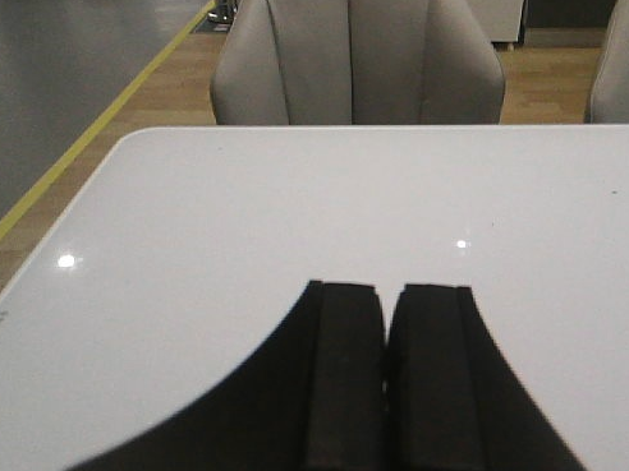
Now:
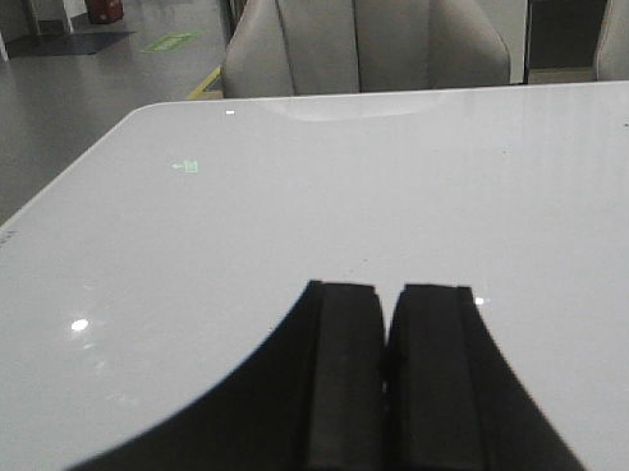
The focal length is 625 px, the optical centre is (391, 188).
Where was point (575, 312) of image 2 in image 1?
hidden
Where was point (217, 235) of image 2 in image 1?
[207, 331]
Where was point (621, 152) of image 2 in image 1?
[606, 233]
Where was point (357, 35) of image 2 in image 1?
[351, 41]
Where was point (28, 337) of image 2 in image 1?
[27, 464]
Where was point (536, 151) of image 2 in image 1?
[523, 226]
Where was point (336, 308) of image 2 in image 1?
on the gripper
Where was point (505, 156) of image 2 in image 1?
[493, 231]
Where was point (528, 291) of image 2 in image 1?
hidden
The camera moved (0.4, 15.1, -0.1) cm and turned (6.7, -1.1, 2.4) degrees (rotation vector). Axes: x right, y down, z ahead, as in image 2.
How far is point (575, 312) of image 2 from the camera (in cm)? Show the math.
Match in image 1: hidden, so can't triangulate
Depth ~ 40.9 cm
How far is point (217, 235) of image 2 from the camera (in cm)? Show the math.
Match in image 1: (207, 331)
Lens distortion: small
Corrected for the turn = (207, 331) rotated by (-6.7, 1.1, -2.4) degrees = (222, 417)
Parallax in y = 417 - 235 = 182 px
Pixels from centre = 417 - 188 = 229 px
Depth = (focal length * move down - pixels from centre * move ahead) / parallax = (625 * 15.1 - 229 * (-0.1)) / 182 = (9437.5 - (-22.9)) / 182 = 9460.4 / 182 = 52.0 cm
